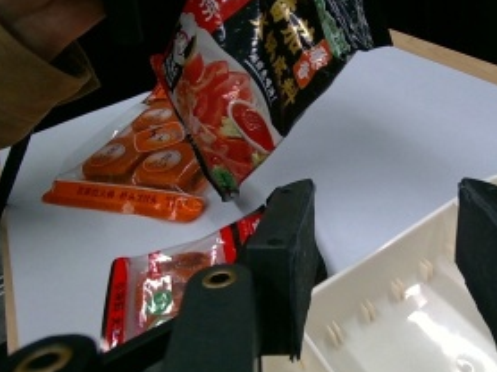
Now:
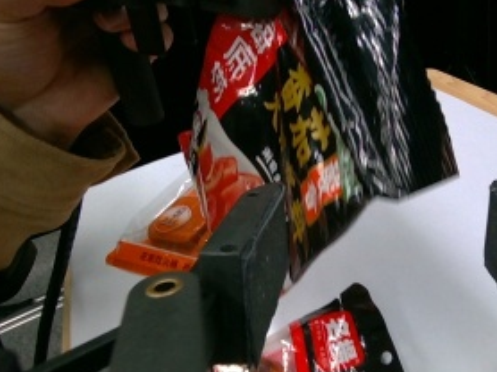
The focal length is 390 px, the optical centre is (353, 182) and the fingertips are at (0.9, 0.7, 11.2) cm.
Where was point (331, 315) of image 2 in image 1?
[257, 216]
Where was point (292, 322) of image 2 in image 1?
[222, 224]
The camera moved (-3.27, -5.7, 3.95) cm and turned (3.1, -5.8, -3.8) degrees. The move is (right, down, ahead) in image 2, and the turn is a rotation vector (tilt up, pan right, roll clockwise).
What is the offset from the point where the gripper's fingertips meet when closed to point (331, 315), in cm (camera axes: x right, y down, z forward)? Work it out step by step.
Match in image 1: (257, 216)
Lens distortion: small
Without the rotation = (257, 216) rotated by (-3.1, 5.8, 3.8) degrees = (295, 231)
Parallax in y = 231 − 315 = -84 px
Pixels from centre = 231 − 182 = 49 px
Depth = (focal length × move down − pixels from centre × move ahead) ÷ parallax = (390 × (-5.7) − 49 × 3.95) ÷ (-84) = (-2223 − 193.55) ÷ (-84) = -2416.55 ÷ (-84) = 28.8 cm
Right of the camera = (x − centre x) × depth ÷ focal length = (331 − 353) × 28.8 ÷ 390 = -1.6 cm
Down from the camera = (y − centre y) × depth ÷ focal length = (315 − 182) × 28.8 ÷ 390 = 9.8 cm
Offset = (right, down, depth) − fingertips = (-1.6, 9.8, 28.8) − (0.9, 0.7, 11.2) = (-2.5, 9.1, 17.6) cm
Between the fingers? no
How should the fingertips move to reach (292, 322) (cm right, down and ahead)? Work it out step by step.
Match in image 1: (222, 224)
Lens distortion: small
Without the rotation = (222, 224) rotated by (-3.1, 5.8, 3.8) degrees = (261, 237)
Parallax in y = 237 − 322 = -85 px
Pixels from centre = 237 − 182 = 55 px
Depth = (focal length × move down − pixels from centre × move ahead) ÷ parallax = (390 × (-5.7) − 55 × 3.95) ÷ (-85) = (-2223 − 217.25) ÷ (-85) = -2440.25 ÷ (-85) = 28.7 cm
Right of the camera = (x − centre x) × depth ÷ focal length = (292 − 353) × 28.7 ÷ 390 = -4.5 cm
Down from the camera = (y − centre y) × depth ÷ focal length = (322 − 182) × 28.7 ÷ 390 = 10.3 cm
Offset = (right, down, depth) − fingertips = (-4.5, 10.3, 28.7) − (0.9, 0.7, 11.2) = (-5.4, 9.6, 17.5) cm
Between the fingers? no
